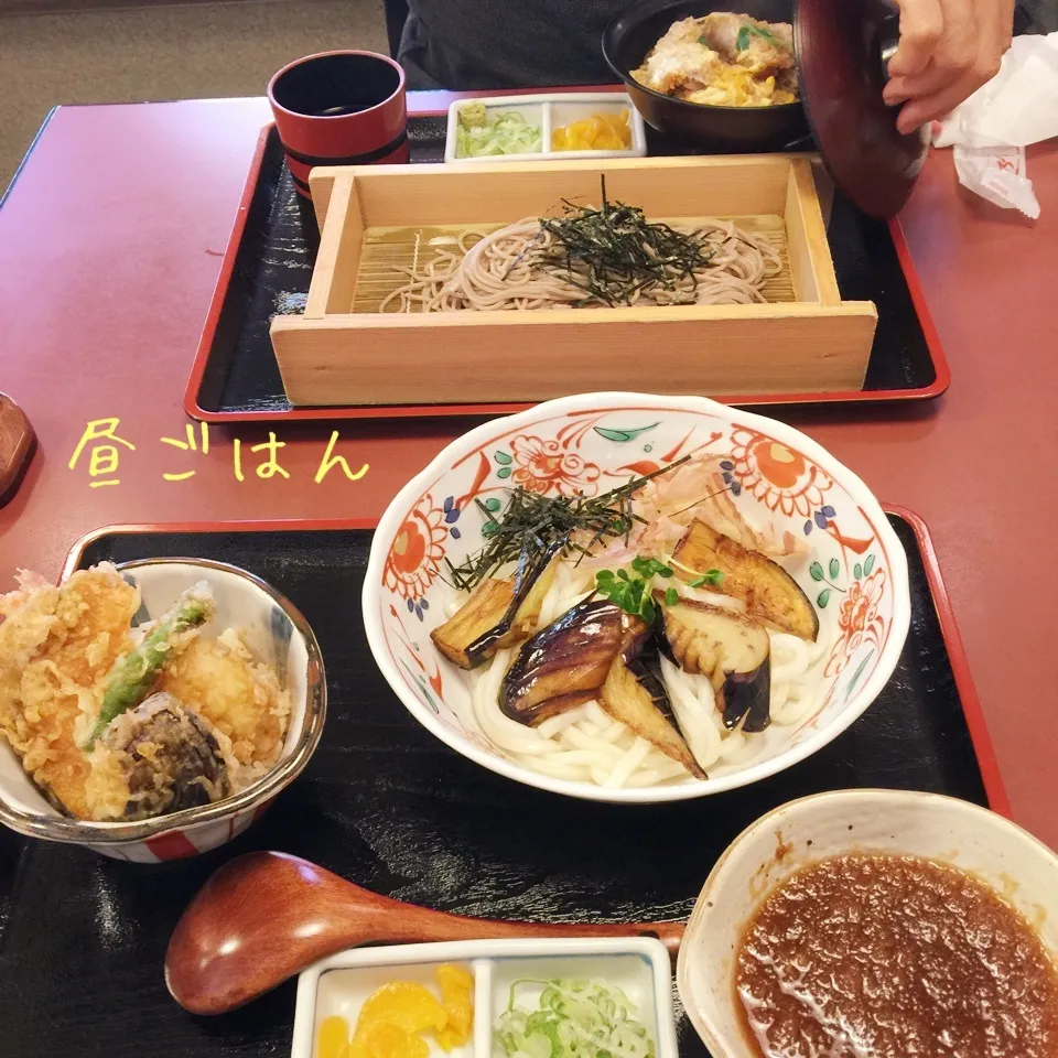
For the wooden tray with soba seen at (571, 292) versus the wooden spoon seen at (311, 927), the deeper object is the wooden tray with soba.
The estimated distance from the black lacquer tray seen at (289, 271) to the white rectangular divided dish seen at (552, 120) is 18.8 cm.
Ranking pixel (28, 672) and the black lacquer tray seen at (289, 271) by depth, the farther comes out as the black lacquer tray seen at (289, 271).
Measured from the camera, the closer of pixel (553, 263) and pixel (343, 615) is pixel (343, 615).
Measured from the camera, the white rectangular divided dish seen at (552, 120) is 83.9 cm away.
